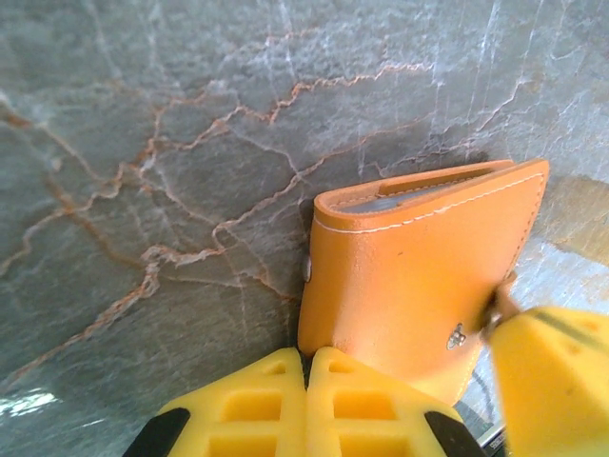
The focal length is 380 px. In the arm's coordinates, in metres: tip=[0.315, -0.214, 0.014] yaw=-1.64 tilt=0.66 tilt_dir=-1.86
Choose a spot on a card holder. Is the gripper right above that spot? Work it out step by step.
Card holder: pixel (413, 251)
Going straight down, the gripper lands at: (290, 352)
Error right in the image: about 0.024 m
Error up in the image: about 0.031 m
Image right, in the arm's axes = (cos(yaw), sin(yaw)) = (cos(-1.64), sin(-1.64)) = (-0.069, -0.998)
Image up, in the arm's axes = (-sin(yaw), cos(yaw)) = (0.998, -0.069)
Move = error right * image right + error up * image up = 0.024 * (-0.069, -0.998) + 0.031 * (0.998, -0.069) = (0.029, -0.026) m
New position = tip + move = (0.315, -0.214) + (0.029, -0.026) = (0.344, -0.240) m
Length of the move = sqrt(0.029^2 + (-0.026)^2) = 0.039 m
Lined up (within 0.02 m)? 0.039 >= 0.02, so no
